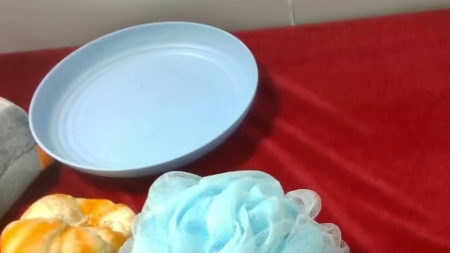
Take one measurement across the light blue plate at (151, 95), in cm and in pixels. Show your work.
Actual size ≈ 21.8 cm
Opposite edges: (29, 119), (257, 81)
Size in pixels = √((257 − 29)² + (119 − 81)²) = 231 px
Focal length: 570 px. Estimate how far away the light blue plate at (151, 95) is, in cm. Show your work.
Distance from the camera = focal length × actual size ÷ size in pixels = 570 × 21.8 ÷ 231 = 53.8 cm
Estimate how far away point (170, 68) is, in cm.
62.5
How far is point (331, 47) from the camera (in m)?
0.630
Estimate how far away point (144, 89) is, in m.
0.604
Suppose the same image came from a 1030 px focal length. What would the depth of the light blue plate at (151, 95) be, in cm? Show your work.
Distance from the camera = focal length × actual size ÷ size in pixels = 1030 × 21.8 ÷ 231 = 97.2 cm
